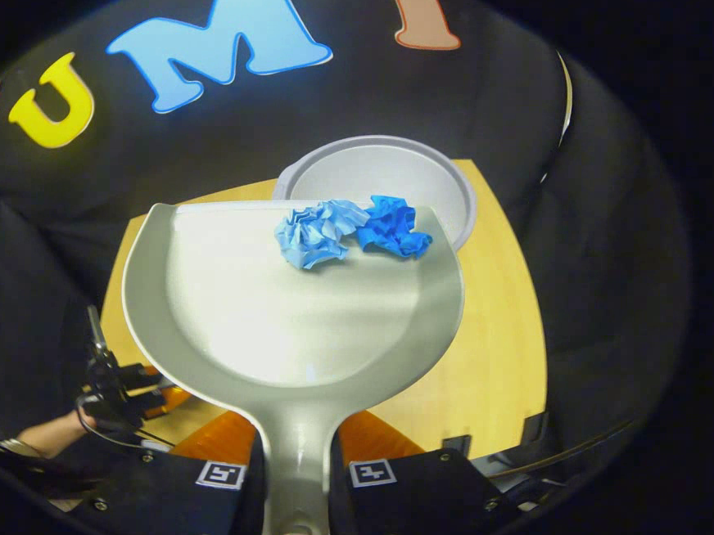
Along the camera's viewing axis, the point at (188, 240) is 159 mm out.
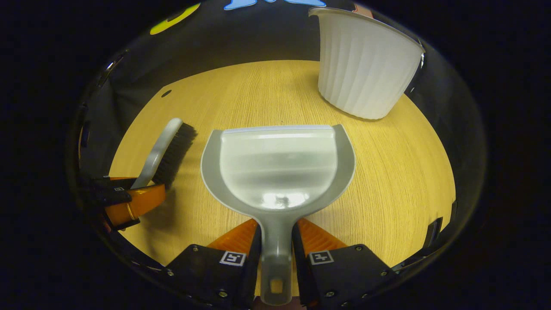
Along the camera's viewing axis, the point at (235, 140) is 185 mm out.
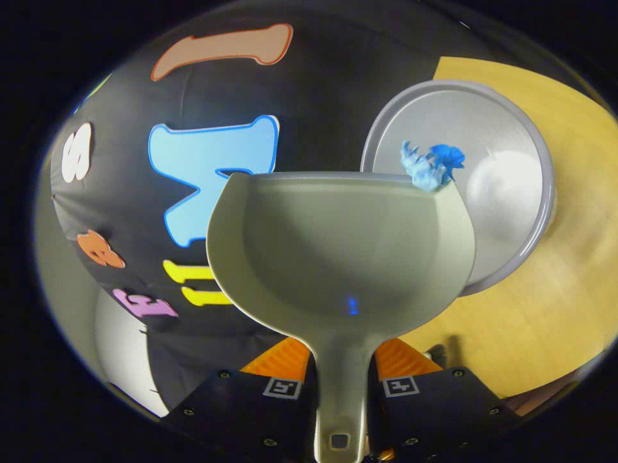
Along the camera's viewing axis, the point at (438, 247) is 148 mm out.
